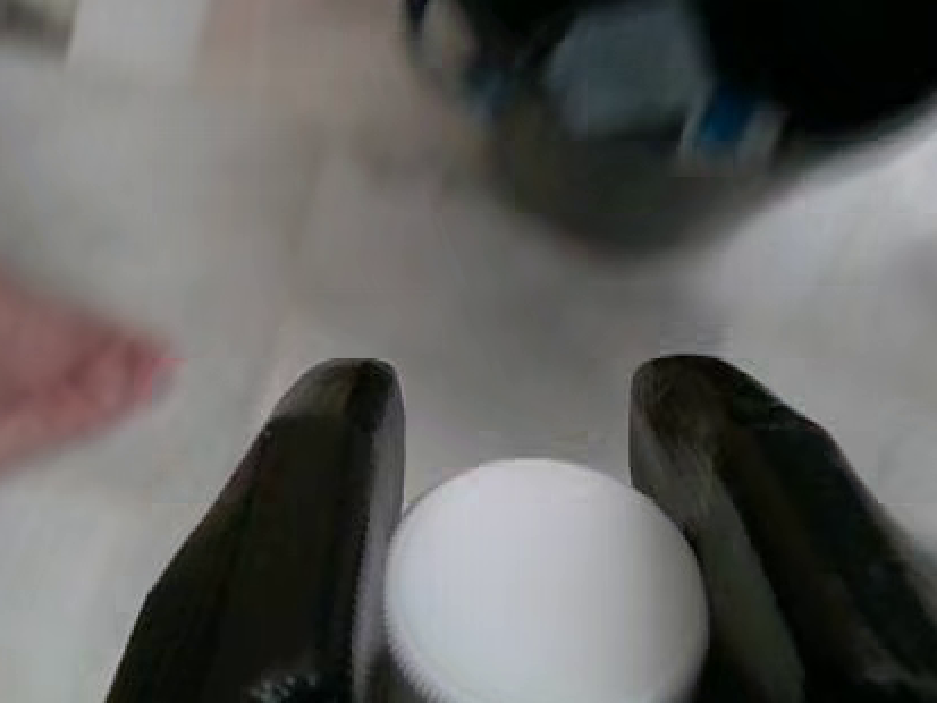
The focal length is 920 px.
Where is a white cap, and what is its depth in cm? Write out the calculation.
Location: (545, 593)
Edges: (391, 650), (704, 650)
Size in pixels = 704 − 391 = 313 px
Physical size ≈ 2.4 cm
Depth = focal length × physical size ÷ size in pixels = 920 × 2.4 ÷ 313 = 7.1 cm
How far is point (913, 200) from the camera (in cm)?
73.2
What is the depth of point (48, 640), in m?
0.692
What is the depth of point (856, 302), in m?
0.715
